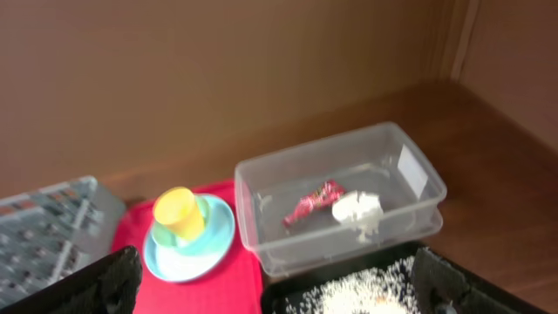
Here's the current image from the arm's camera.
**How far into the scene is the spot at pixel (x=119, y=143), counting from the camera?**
27.8 in

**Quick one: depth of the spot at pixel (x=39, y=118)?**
24.5 in

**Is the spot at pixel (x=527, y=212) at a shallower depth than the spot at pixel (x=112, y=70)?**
yep

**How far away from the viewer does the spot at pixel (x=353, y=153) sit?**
22.0 in

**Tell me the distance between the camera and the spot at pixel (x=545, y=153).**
21.0 in

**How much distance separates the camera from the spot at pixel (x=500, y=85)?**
24.1 in

